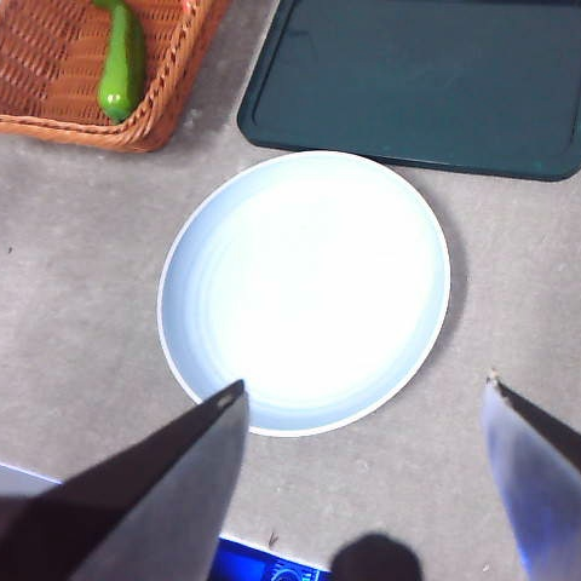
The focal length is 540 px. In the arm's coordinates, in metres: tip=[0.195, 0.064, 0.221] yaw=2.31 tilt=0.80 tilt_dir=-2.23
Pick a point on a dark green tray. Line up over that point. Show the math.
Dark green tray: pixel (427, 86)
Where the gripper would land: (424, 475)
Gap right in the picture ≈ 0.013 m
Gap up in the picture ≈ 0.279 m
Picture right, in the arm's axes = (cos(yaw), sin(yaw)) = (cos(2.31), sin(2.31)) = (-0.674, 0.739)
Picture up, in the arm's axes = (-sin(yaw), cos(yaw)) = (-0.739, -0.674)
Move = gap right × picture right + gap up × picture up = 0.013 × (-0.674, 0.739) + 0.279 × (-0.739, -0.674) = (-0.215, -0.178) m
Goal = tip + move = (0.195, 0.064) + (-0.215, -0.178) = (-0.020, -0.114) m
Distance to move = √((-0.215)² + (-0.178)²) = 0.279 m
Lined up to begin with (within 0.02 m)? 0.279 ≥ 0.02, so no
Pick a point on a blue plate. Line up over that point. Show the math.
Blue plate: pixel (306, 291)
Where the gripper would land: (424, 475)
Gap right in the picture ≈ -0.077 m
Gap up in the picture ≈ 0.122 m
Picture right, in the arm's axes = (cos(yaw), sin(yaw)) = (cos(2.31), sin(2.31)) = (-0.674, 0.739)
Picture up, in the arm's axes = (-sin(yaw), cos(yaw)) = (-0.739, -0.674)
Move = gap right × picture right + gap up × picture up = -0.077 × (-0.674, 0.739) + 0.122 × (-0.739, -0.674) = (-0.038, -0.139) m
Goal = tip + move = (0.195, 0.064) + (-0.038, -0.139) = (0.157, -0.075) m
Distance to move = √((-0.038)² + (-0.139)²) = 0.144 m
Lined up to begin with (within 0.02 m)? 0.144 ≥ 0.02, so no
